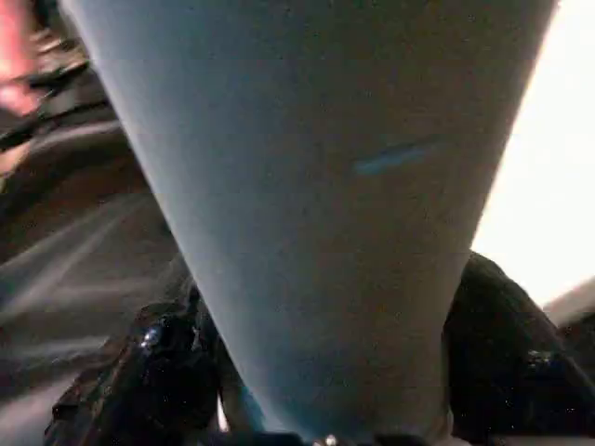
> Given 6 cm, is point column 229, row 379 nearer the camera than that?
nope
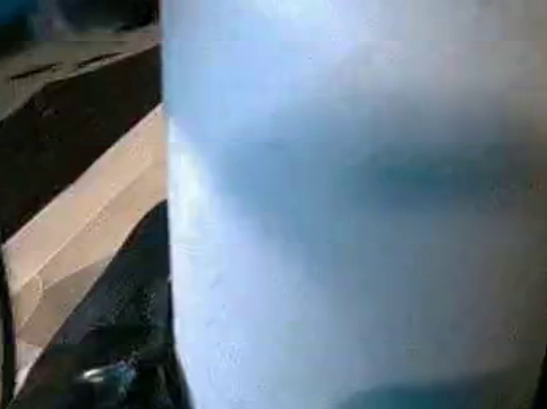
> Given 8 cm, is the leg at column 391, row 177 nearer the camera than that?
yep
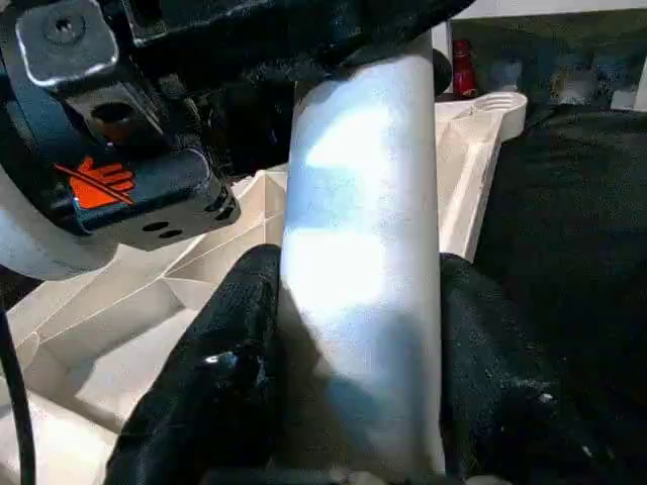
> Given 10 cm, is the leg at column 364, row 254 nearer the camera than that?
yep
